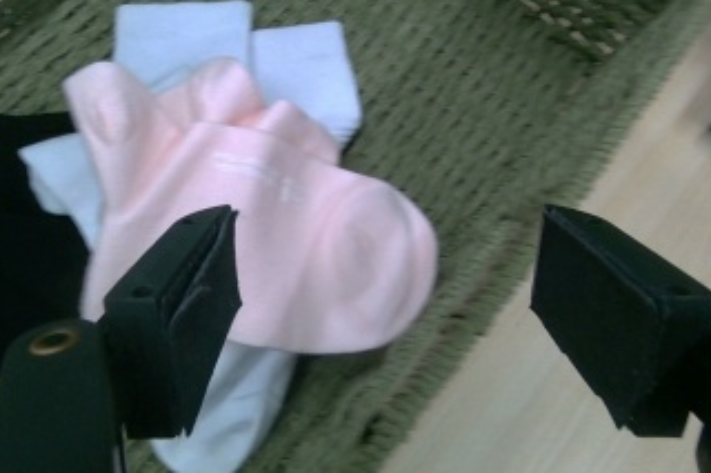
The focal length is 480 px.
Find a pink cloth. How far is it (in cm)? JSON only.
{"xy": [334, 234], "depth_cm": 19.4}
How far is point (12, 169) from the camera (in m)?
0.219
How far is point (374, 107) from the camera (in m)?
0.262
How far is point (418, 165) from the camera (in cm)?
25.6
